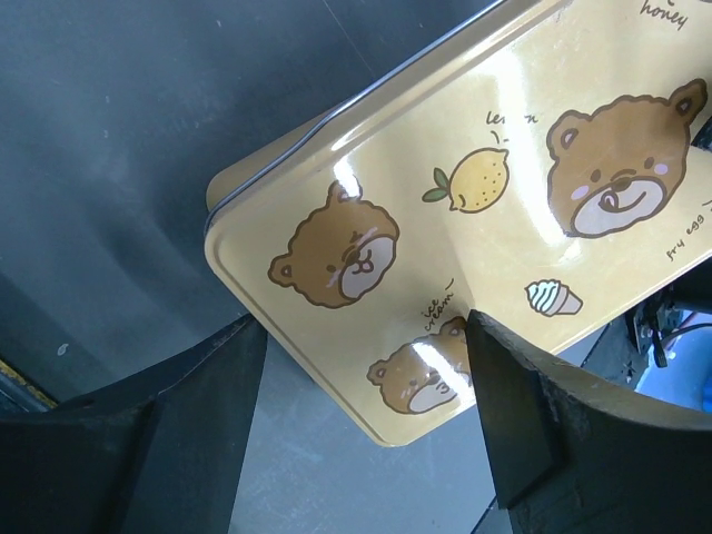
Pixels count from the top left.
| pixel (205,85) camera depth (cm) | 15.3 |
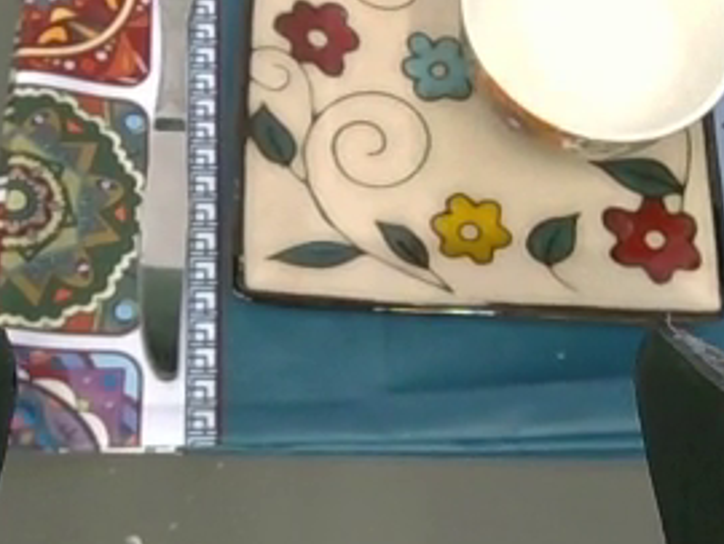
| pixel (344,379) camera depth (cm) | 43.5 |
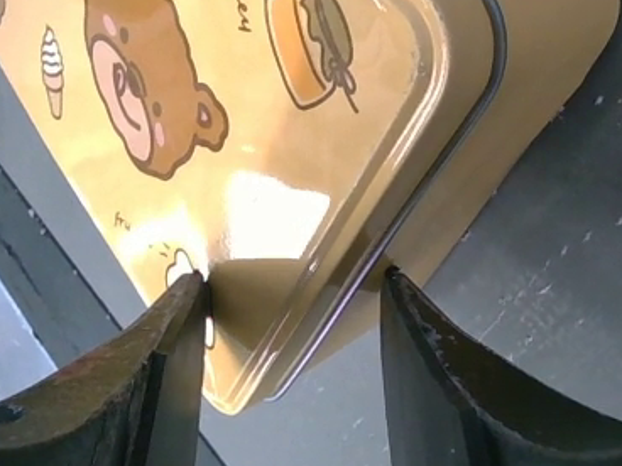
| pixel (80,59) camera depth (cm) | 16.4 |
